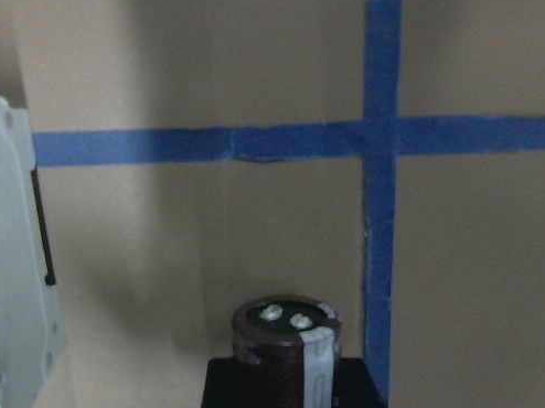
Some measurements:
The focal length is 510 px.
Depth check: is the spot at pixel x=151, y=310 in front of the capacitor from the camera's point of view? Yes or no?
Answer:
no
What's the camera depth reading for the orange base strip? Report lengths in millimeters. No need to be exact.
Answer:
orange base strip not visible
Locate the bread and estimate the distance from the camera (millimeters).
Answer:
can't see any bread
